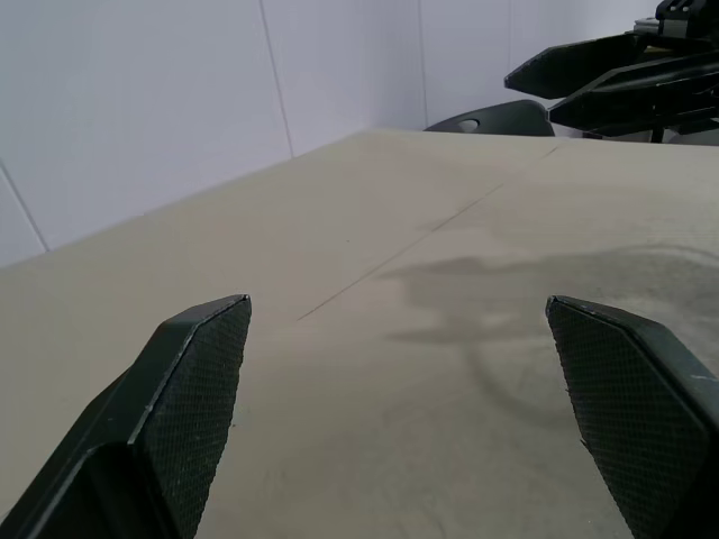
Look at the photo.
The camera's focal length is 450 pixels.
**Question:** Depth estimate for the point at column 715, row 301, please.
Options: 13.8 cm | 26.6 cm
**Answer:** 26.6 cm

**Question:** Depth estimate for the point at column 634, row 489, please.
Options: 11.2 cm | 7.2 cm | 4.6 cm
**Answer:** 7.2 cm

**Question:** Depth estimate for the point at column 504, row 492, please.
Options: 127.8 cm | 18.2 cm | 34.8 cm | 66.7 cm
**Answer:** 18.2 cm

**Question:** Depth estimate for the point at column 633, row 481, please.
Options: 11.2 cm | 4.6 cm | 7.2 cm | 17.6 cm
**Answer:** 7.2 cm

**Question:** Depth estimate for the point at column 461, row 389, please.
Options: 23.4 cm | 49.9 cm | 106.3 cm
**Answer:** 23.4 cm

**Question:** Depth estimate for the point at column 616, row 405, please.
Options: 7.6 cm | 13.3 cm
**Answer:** 7.6 cm

